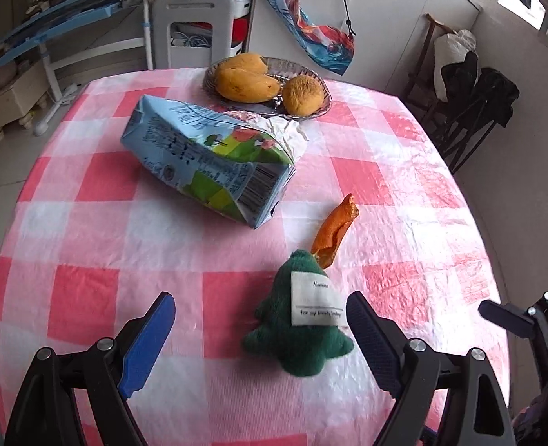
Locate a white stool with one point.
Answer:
(192,30)

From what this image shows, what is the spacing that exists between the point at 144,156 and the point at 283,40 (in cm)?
104.6

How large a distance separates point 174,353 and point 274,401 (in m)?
0.065

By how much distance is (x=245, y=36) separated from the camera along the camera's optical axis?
0.819 metres

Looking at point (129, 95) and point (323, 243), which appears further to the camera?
point (129, 95)

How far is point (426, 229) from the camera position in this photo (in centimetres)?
20.2

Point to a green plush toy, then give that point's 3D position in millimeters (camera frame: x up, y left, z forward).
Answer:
(300, 328), at (-53, -14, 113)

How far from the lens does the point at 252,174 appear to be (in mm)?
136

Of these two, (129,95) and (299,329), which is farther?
(129,95)

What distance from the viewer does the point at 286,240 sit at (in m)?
0.169

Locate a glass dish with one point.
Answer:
[322,104]

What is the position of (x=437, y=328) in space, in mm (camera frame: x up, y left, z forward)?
(-85, -137, 152)

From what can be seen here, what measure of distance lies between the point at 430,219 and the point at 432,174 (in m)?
0.078

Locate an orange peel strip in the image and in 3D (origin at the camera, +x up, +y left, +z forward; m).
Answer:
[335, 230], at (-0.005, -0.043, 0.165)

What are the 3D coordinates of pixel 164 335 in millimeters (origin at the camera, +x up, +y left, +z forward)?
(-51, 50, 94)

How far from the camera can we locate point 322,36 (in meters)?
0.797

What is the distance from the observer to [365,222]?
0.192 meters

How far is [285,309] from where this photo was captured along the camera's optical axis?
120 mm

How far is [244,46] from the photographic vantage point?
0.864m

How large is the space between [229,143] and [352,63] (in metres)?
1.207

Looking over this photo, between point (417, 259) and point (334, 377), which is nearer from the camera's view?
point (334, 377)
